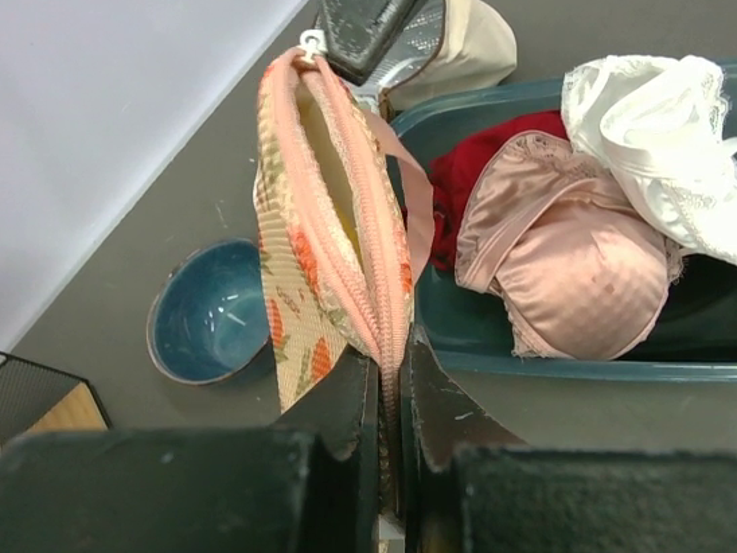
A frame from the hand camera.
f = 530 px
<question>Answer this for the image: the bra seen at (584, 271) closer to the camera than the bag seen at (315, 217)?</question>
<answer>No.</answer>
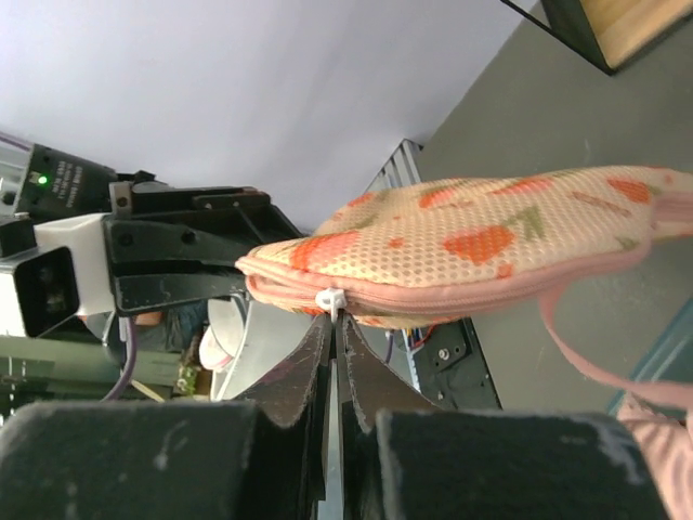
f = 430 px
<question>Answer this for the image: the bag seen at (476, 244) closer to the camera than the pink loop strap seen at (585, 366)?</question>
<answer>Yes.</answer>
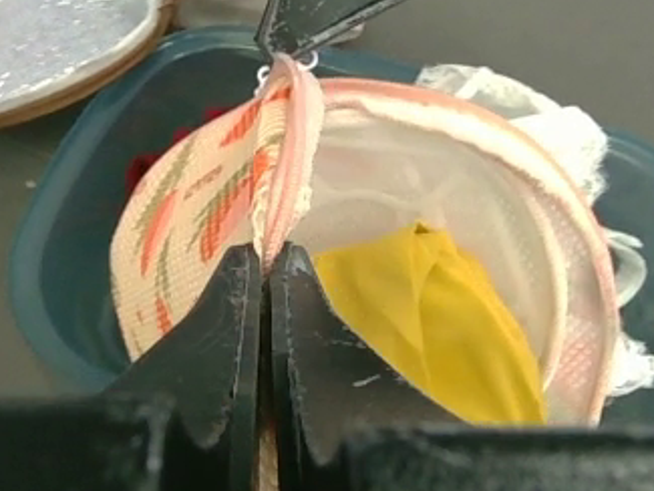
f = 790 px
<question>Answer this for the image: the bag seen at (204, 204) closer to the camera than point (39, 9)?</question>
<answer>Yes.</answer>
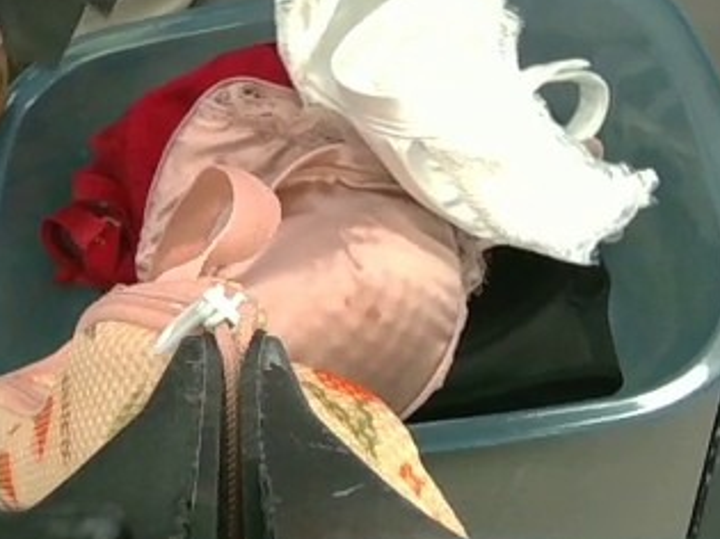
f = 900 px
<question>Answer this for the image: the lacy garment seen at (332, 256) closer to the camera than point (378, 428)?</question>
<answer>No.</answer>
